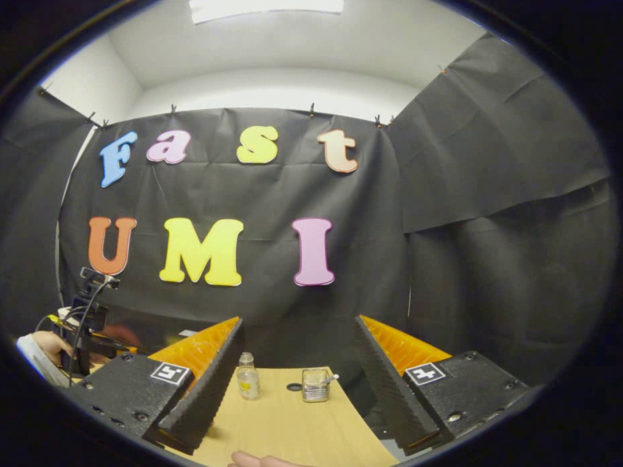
Please determine whether the bottle located at 248,383 is closer to the camera than the spot at pixel 353,80. Yes or no? yes
the basket located at 315,385 further from lens than the spot at pixel 433,210
Yes or no? no
In this picture, how far from the camera is the spot at pixel 324,142? 98.4cm
Does the spot at pixel 313,136 fall at a range of less than 64cm from the camera? Yes or no? no
